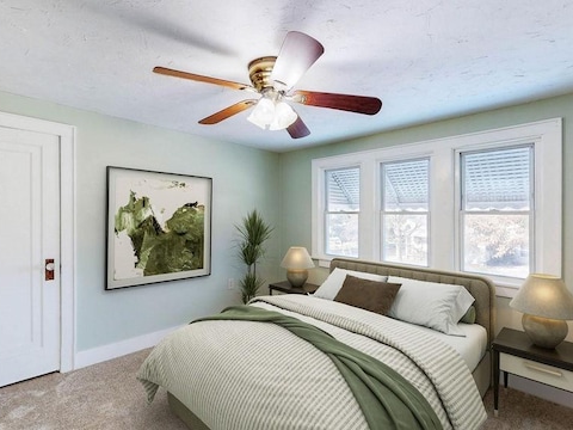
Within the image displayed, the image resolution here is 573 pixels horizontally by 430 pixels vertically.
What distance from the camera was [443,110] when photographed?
9.07 feet

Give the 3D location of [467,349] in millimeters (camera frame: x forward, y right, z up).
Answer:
(2166, 1224, -909)

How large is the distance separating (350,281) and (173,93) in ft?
7.22

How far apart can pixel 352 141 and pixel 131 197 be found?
8.12 ft

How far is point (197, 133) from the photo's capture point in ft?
11.8

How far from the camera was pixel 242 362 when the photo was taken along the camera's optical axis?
5.70 ft

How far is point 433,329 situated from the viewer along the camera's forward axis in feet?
7.91

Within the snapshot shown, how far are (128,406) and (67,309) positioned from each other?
109 cm

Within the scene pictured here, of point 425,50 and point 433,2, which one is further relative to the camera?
point 425,50

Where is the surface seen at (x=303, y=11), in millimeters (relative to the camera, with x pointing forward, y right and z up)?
(1468, 80, 929)

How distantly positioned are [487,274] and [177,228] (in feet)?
10.1

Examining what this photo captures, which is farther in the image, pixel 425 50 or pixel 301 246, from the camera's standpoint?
pixel 301 246

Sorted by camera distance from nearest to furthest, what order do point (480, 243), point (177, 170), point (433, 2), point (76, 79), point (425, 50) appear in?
point (433, 2), point (425, 50), point (76, 79), point (480, 243), point (177, 170)

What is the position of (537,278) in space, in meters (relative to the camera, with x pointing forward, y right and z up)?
(2.24, 1.76, -0.45)

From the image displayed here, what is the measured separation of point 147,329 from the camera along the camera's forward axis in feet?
11.1

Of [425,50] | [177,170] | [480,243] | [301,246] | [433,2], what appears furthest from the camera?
[301,246]

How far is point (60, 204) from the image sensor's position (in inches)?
110

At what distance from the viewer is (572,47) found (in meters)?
1.74

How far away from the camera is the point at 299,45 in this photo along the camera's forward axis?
133 centimetres

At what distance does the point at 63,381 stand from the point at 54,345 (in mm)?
327

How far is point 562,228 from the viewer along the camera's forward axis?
242 cm

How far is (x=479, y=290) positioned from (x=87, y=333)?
3.49 meters

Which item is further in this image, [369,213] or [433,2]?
[369,213]
